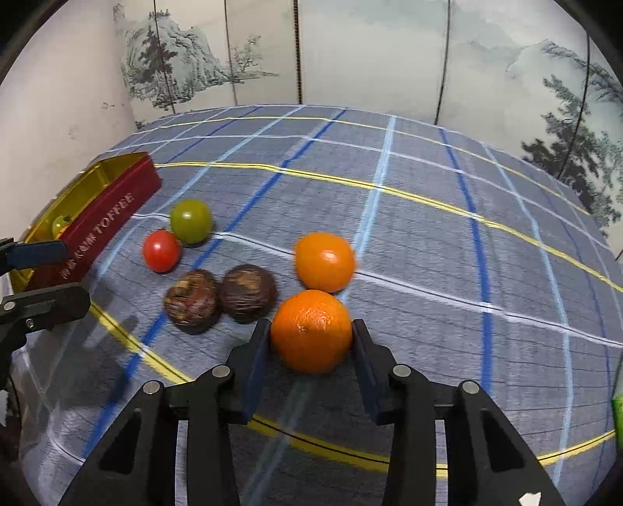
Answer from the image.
<question>In the picture, would the red tomato at column 161, row 246 be moved right or left to get to the orange at column 310, row 329?</question>
<answer>right</answer>
<question>Can you tell me if the orange at column 310, row 329 is too wide for a gripper that opens to 0.08 meters? (Y/N)</question>
<answer>N</answer>
<question>Versus the orange at column 310, row 329, is the dark fruit at column 191, row 303 further right or further left in the image?</question>
<answer>left</answer>
<question>Which side of the image would the orange at column 310, row 329 move toward on its way to the green tomato at column 191, row 216, the left or the right?</question>
<answer>left</answer>
<question>To land on the orange at column 310, row 329, should the green tomato at column 191, row 216 move up or down on screen?</question>
<answer>down</answer>
<question>Which way in the image, up or down, should the robot move the dark fruit at column 191, row 303 to put it at the green tomato at column 191, row 216?</question>
<answer>up</answer>
<question>Which way, up or down in the image, would the red tomato at column 161, row 246 have to slide to end up at the orange at column 310, row 329?</question>
<answer>down</answer>
